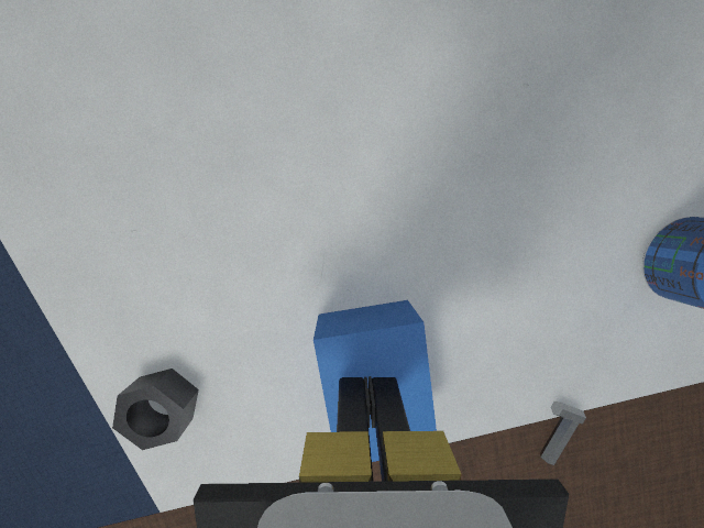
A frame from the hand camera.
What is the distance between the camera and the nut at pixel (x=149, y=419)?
Looks like 19.5 centimetres.

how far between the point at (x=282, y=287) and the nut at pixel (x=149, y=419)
I get 12.1 centimetres.

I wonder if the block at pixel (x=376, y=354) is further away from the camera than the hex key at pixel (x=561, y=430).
no

